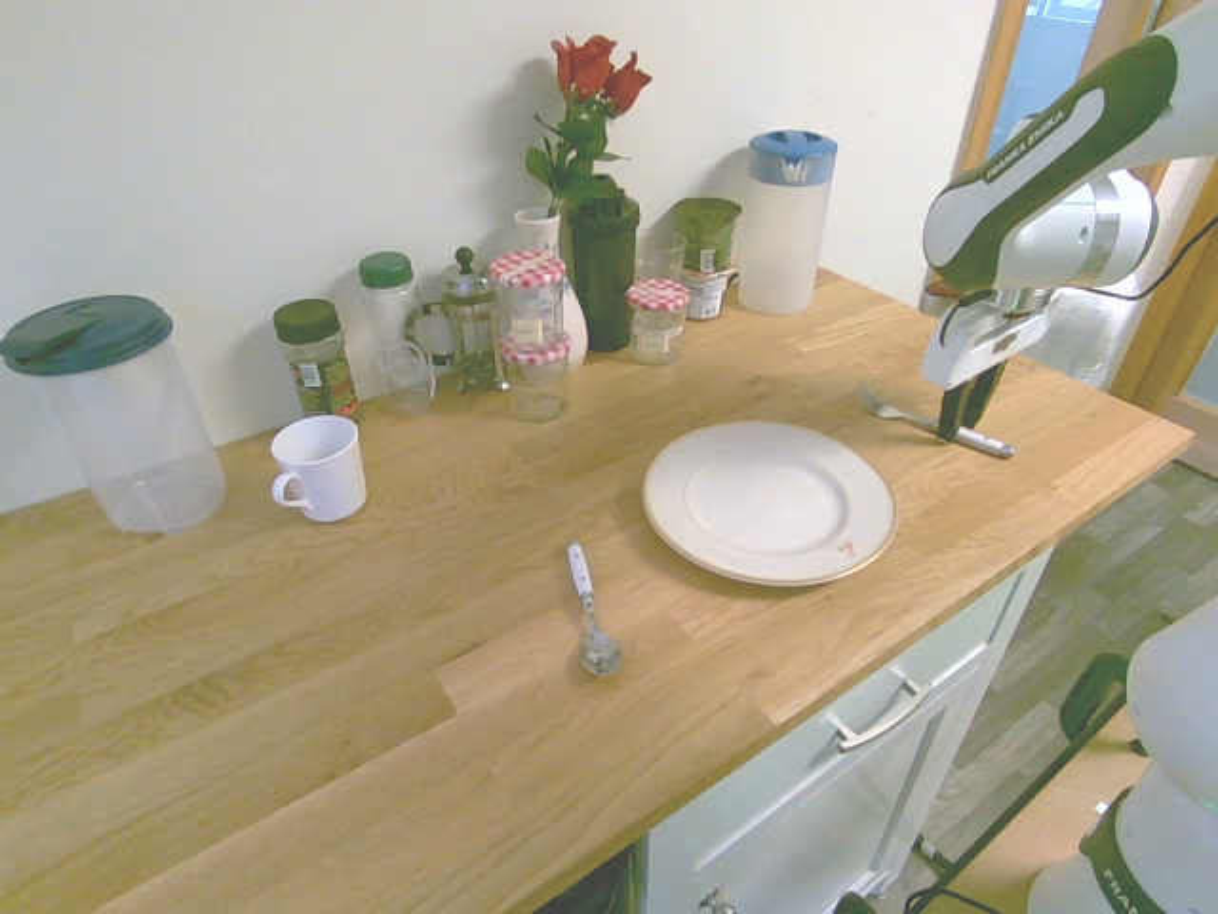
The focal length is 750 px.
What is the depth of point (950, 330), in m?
0.733
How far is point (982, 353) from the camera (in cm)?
77.0
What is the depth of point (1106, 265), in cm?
61.4
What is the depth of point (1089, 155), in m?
0.488
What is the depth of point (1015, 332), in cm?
79.4
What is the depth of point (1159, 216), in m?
0.603
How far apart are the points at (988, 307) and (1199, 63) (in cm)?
33.3
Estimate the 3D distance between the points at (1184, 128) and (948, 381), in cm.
32.9
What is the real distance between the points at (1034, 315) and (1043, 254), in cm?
22.9
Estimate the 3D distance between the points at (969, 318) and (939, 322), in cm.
2.7
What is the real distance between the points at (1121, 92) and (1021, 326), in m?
0.369
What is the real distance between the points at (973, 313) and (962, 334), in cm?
3.2
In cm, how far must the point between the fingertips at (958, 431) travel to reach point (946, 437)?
3.0
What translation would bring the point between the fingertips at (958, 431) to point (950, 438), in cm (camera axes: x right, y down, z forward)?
-1.9, 0.9, -2.2
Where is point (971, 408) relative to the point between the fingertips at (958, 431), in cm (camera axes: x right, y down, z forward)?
1.5, -2.7, -0.1
